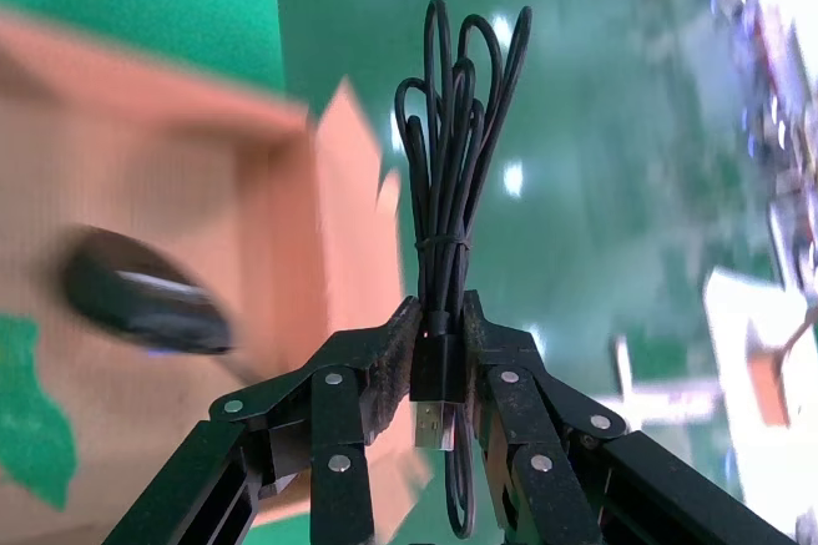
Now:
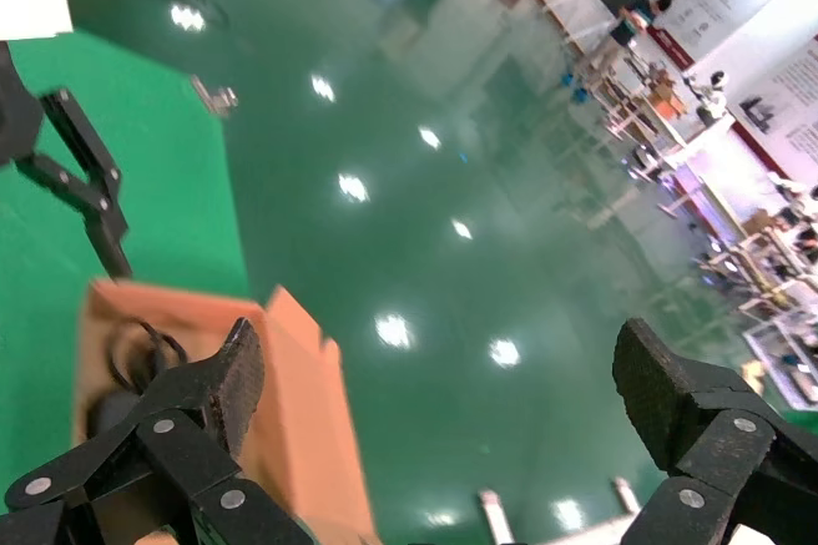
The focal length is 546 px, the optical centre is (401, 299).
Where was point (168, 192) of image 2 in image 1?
out of view
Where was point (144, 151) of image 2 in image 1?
out of view
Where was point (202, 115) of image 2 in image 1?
out of view
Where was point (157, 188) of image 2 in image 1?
out of view
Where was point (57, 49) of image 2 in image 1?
out of view
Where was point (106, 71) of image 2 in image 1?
out of view
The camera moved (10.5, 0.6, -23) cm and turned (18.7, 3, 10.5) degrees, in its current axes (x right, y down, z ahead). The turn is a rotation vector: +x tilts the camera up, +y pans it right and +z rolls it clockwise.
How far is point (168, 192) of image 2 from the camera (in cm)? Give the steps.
Same point in image 1: out of view, so can't triangulate
Estimated depth ≈ 69.4 cm
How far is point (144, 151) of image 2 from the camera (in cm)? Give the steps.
Same point in image 1: out of view, so can't triangulate
Estimated depth ≈ 70.5 cm
